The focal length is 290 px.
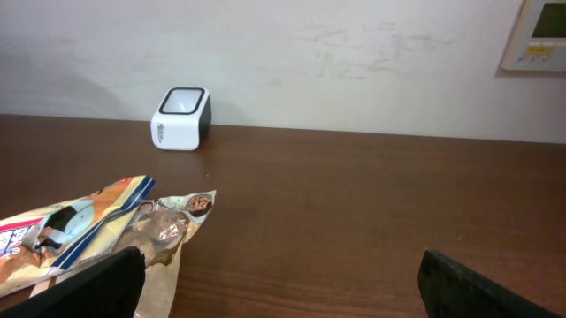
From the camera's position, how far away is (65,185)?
0.440m

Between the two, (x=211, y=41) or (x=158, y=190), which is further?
(x=211, y=41)

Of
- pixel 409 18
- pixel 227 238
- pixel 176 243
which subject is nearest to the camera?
pixel 176 243

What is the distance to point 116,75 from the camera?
634 millimetres

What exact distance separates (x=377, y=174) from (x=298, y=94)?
24.0 cm

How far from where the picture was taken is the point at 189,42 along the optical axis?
1.898 feet

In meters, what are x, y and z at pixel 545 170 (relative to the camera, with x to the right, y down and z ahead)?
(0.451, 0.020, 0.485)

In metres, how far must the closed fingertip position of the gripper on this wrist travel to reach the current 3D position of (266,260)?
0.231

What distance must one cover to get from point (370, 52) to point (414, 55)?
8.0cm

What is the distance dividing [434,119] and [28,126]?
88.8 cm

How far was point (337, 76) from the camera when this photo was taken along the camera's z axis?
1.880ft

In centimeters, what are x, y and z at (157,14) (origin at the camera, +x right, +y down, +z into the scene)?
(-24.1, -28.2, 55.9)

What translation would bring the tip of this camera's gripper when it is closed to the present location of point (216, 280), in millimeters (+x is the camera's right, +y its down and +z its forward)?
(-65, 89, 194)

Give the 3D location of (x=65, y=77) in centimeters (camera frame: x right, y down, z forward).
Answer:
(-49.6, -18.6, 65.3)

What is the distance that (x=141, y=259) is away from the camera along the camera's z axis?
9.5 cm

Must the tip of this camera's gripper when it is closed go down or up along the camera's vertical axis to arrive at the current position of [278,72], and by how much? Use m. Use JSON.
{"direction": "up", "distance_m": 0.209}

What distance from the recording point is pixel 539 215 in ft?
1.244

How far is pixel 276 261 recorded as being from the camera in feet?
1.020

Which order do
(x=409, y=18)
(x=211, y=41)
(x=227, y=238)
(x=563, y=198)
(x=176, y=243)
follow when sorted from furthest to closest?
(x=211, y=41) → (x=409, y=18) → (x=563, y=198) → (x=227, y=238) → (x=176, y=243)

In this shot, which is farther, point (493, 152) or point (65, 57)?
point (65, 57)

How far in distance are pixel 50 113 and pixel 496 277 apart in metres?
0.926

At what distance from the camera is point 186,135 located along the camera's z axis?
0.522m

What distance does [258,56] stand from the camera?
0.574 meters

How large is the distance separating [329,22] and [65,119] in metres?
0.641

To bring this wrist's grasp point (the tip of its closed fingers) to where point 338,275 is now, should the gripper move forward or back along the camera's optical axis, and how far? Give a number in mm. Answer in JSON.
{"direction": "forward", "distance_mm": 200}

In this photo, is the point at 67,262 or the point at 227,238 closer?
the point at 67,262

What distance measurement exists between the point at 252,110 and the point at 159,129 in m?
0.201
